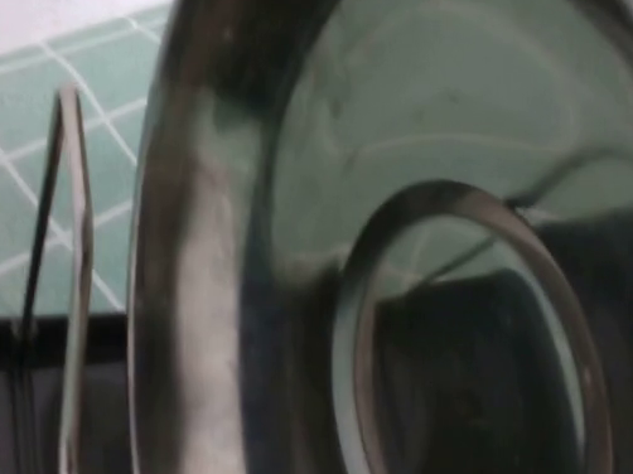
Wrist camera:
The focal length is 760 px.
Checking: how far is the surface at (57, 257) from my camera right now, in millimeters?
The depth is 323 millimeters.
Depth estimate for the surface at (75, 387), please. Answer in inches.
11.7 inches from the camera.
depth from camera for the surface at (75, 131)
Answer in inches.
It's about 14.1 inches away.
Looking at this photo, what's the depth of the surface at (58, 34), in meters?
About 0.384 meters.
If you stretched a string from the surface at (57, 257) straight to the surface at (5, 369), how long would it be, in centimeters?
My estimate is 5.4 centimeters.
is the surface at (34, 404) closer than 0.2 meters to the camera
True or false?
False
